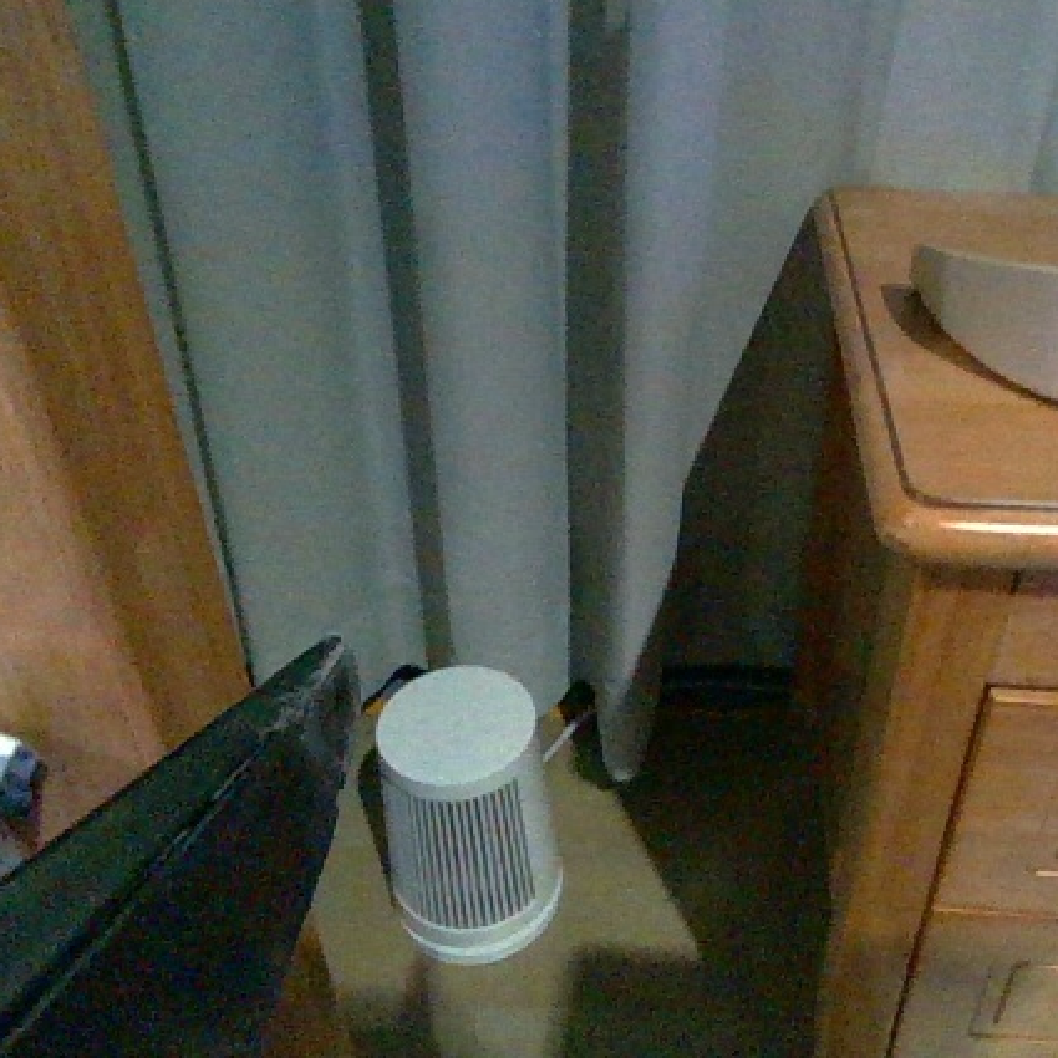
**Question:** I'm wondering whether the small white ribbed cylinder is less wide than 8 cm. Answer yes or no. (Use "not visible" if it's out of view.)
**Answer:** no

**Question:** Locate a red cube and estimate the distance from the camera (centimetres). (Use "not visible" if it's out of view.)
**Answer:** not visible

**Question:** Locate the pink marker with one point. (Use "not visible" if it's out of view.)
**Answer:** not visible

